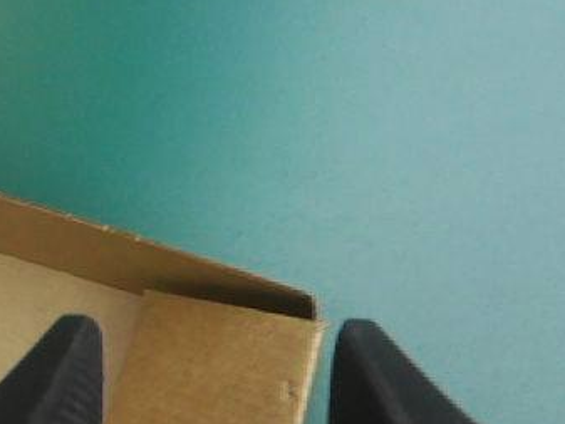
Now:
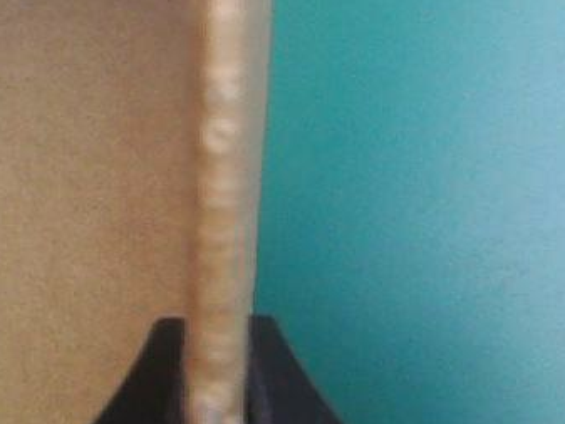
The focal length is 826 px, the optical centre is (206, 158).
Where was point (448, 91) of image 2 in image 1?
[319, 91]
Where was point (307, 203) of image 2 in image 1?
[194, 175]
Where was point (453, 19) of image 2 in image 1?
[326, 29]
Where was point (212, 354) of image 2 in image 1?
moved
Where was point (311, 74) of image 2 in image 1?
[202, 60]
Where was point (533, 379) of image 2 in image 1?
hidden
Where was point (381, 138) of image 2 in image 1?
[261, 124]
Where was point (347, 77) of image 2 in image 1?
[235, 67]
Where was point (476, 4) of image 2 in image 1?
[346, 19]
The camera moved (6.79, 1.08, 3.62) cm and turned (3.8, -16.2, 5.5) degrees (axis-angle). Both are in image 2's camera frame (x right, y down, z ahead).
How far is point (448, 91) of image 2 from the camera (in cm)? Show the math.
In image 1: (319, 91)
Lens distortion: small
Without the rotation = (319, 91) rotated by (-3.8, 16.2, -5.5) degrees = (567, 120)
Shift in x = 567 - 448 = 119 px
Pixels from centre = 567 - 206 = 361 px
Depth = (focal length · move right - pixels from centre · move ahead) / shift = (826 · 6.79 - 361 · 3.62) / 119 = (5608.54 - 1306.82) / 119 = 4301.72 / 119 = 36.1 cm
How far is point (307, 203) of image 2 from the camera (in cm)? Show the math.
In image 1: (194, 175)
Lens distortion: small
Without the rotation = (194, 175) rotated by (-3.8, 16.2, -5.5) degrees = (438, 221)
Shift in x = 438 - 307 = 131 px
Pixels from centre = 438 - 206 = 232 px
Depth = (focal length · move right - pixels from centre · move ahead) / shift = (826 · 6.79 - 232 · 3.62) / 131 = (5608.54 - 839.84) / 131 = 4768.7 / 131 = 36.4 cm
